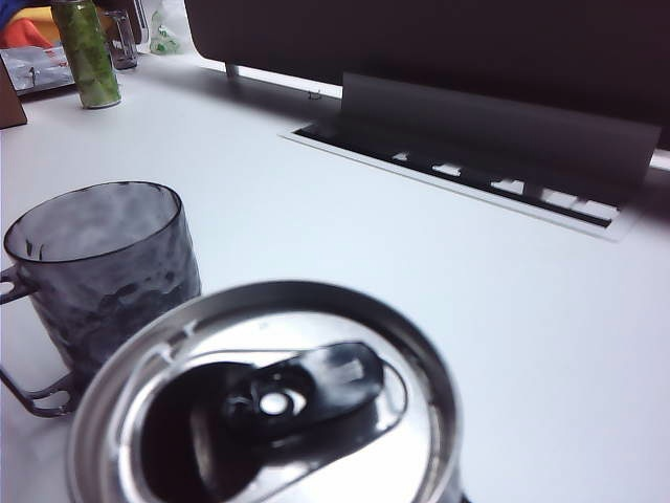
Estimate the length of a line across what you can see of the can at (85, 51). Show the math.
True size ~ 5.5 cm
Endpoints: (67, 57), (106, 46)
Apparent size = sqrt((106 - 67)**2 + (57 - 46)**2) = 41 px
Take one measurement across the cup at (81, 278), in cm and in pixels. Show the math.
True size ~ 7.6 cm
Endpoints: (23, 215), (132, 334)
Apparent size = sqrt((132 - 23)**2 + (334 - 215)**2) = 161 px
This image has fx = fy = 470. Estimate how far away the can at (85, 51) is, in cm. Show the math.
Distance from the camera = focal length * true size / apparent size = 470 * 5.5 / 41 = 63.0 cm
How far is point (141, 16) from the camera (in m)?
0.996
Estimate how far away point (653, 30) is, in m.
0.383
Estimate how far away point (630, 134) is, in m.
0.408
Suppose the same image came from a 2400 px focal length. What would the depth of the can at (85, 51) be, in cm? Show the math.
Distance from the camera = focal length * true size / apparent size = 2400 * 5.5 / 41 = 322.0 cm
